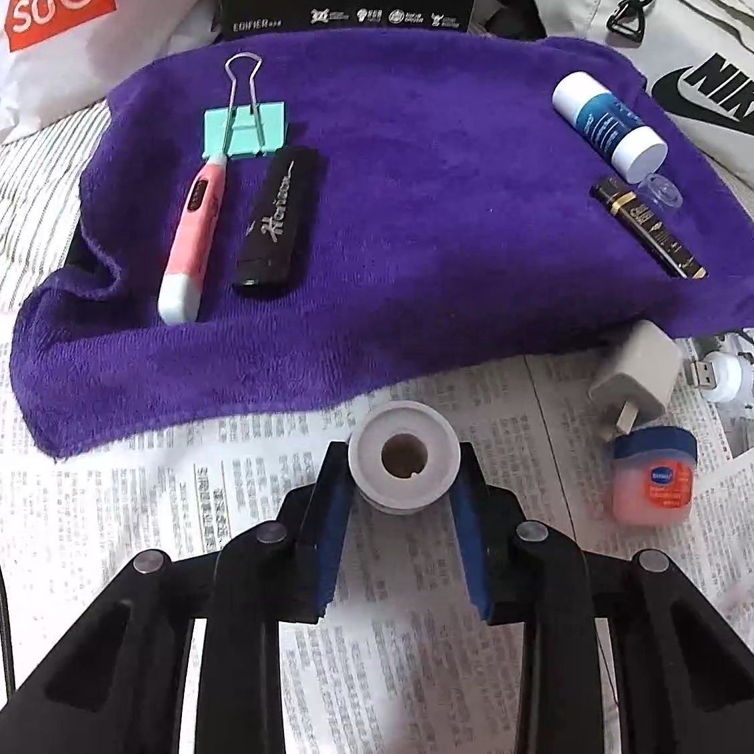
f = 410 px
Which border of the frame, left or right, lies furthest from the black-gold tube?
left
Relative to the black-gold tube, is the camera's pointing error a leftward one?
yes
Making a collage where they overlap and the real depth order is kept, which of the black-gold tube or the white roll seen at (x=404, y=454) goes in front?
the white roll
